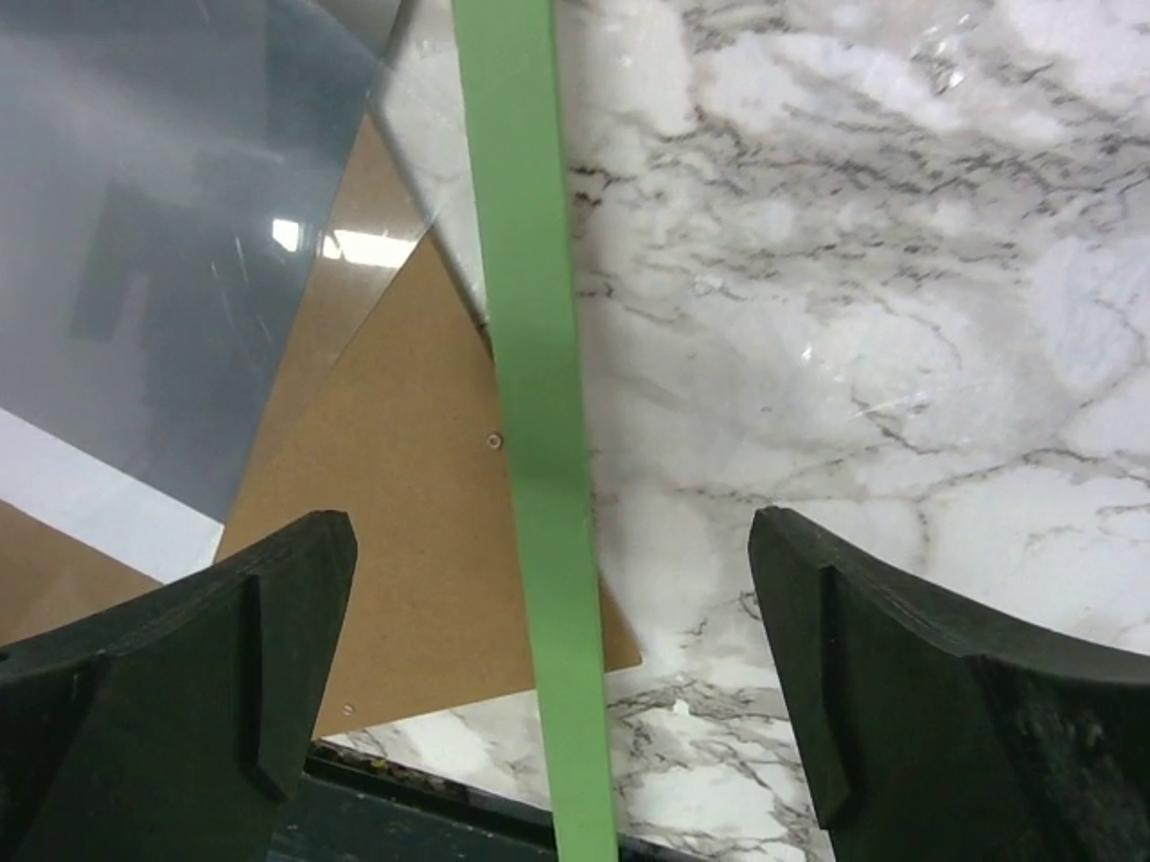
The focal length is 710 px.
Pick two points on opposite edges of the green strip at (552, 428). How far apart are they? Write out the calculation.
Real span ≈ 2.0 cm
Edges: (505, 432), (582, 426)
Apparent span = √((582 - 505)² + (432 - 426)²) = 77 px
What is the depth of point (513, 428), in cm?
18.1
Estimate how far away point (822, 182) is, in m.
0.169
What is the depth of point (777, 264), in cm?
17.8
